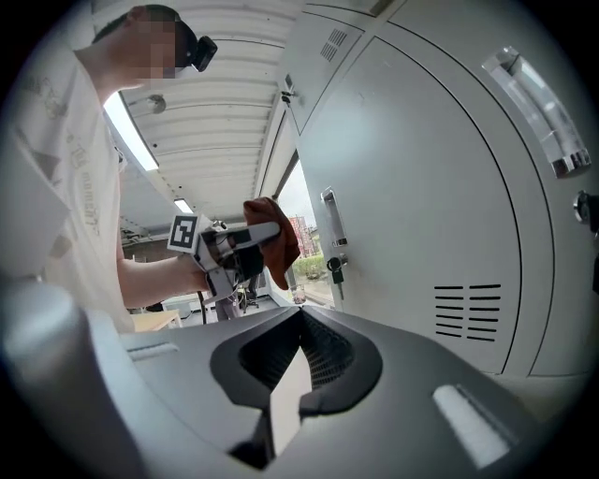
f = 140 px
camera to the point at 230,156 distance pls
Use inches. 75.7 inches
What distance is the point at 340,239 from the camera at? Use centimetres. 23.9 centimetres
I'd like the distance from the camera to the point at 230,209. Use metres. 3.361 metres
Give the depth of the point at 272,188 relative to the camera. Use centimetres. 278.8 centimetres
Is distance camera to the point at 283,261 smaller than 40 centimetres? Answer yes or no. yes
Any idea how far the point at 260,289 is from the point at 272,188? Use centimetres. 260.4 centimetres
